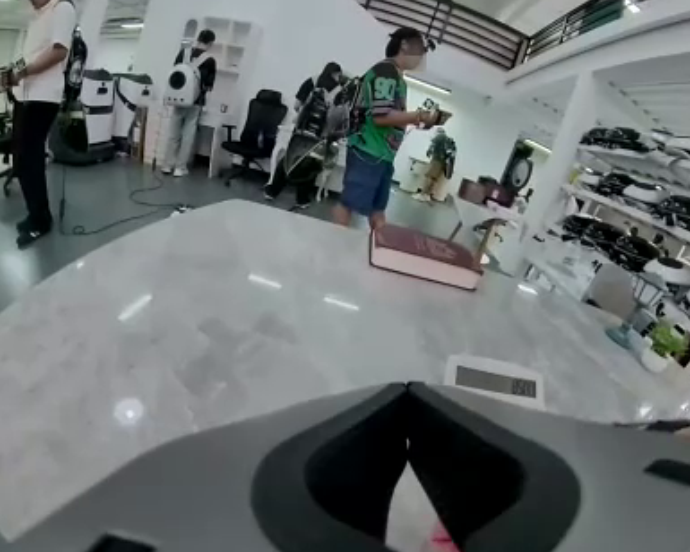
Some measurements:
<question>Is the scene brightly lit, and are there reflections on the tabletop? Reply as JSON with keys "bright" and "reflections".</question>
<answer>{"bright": true, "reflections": true}</answer>
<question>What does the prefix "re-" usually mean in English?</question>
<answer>It usually means "again" or "back", as in "rewrite" or "return".</answer>
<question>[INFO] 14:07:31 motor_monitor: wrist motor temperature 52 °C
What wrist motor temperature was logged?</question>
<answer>52 °C</answer>
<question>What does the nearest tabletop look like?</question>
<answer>Glossy, pale grey, marble-like</answer>
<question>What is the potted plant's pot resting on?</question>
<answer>The pale tabletop</answer>
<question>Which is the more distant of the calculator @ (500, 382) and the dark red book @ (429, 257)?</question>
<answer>dark red book</answer>
